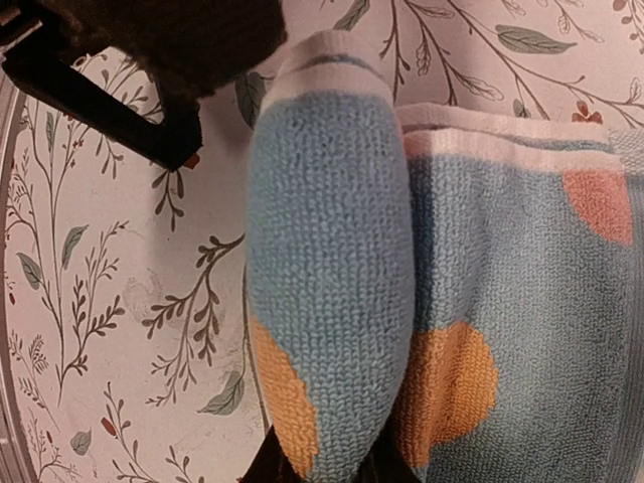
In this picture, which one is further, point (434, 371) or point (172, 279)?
point (172, 279)

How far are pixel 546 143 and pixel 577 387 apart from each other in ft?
0.259

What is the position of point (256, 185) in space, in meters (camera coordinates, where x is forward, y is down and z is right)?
(0.063, -0.010, -0.013)

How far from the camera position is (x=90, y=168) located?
136 millimetres

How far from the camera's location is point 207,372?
0.116 m

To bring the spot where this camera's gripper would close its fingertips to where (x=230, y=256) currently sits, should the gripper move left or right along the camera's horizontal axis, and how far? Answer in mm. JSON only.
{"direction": "left", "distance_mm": 34}

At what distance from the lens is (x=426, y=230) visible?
0.270ft

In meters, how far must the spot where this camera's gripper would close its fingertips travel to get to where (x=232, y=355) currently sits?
0.041

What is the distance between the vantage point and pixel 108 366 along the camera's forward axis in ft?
0.417

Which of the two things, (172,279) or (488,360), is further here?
(172,279)

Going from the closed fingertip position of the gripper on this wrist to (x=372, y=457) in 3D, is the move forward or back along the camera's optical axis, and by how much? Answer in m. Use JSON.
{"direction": "back", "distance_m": 0.031}

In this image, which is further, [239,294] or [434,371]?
[239,294]

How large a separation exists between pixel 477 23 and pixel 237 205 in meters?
0.113

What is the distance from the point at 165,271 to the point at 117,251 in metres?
0.029

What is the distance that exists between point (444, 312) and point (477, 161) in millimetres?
42

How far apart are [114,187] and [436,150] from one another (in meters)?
0.130

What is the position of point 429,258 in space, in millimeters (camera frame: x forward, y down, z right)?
(82, 5, 26)

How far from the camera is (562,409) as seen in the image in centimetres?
8.0

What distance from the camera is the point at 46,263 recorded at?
0.459 ft

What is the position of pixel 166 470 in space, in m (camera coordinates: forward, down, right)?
(0.119, 0.104, -0.070)

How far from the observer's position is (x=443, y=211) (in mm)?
82

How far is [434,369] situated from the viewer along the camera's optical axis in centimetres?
8.1

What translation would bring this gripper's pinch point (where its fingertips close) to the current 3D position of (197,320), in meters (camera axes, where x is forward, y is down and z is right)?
(0.025, -0.023, -0.048)

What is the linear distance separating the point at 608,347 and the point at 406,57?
0.389 ft

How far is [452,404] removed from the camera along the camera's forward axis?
0.089 m
